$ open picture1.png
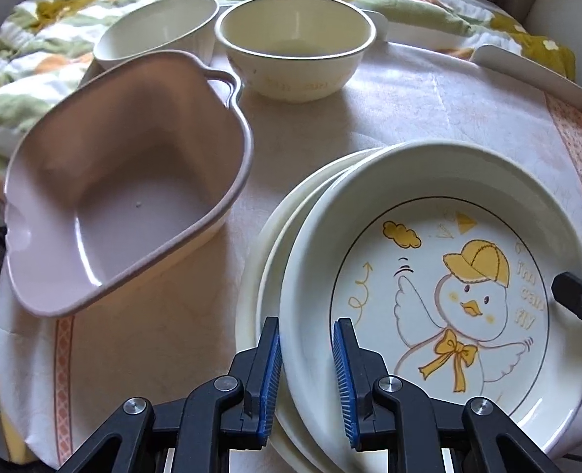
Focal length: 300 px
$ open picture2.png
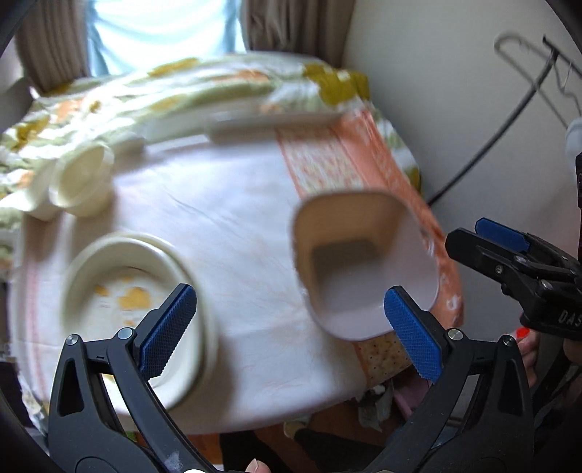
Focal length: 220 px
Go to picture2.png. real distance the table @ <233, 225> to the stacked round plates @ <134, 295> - 0.138 metres
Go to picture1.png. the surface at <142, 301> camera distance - 0.157 metres
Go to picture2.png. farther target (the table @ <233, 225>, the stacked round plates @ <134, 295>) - the table
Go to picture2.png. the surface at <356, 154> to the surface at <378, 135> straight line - 0.049 metres
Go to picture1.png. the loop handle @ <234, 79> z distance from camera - 0.141 metres
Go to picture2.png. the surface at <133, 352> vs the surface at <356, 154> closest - the surface at <133, 352>
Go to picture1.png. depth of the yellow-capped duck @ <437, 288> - 0.136 metres
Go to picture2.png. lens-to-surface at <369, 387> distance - 0.181 metres
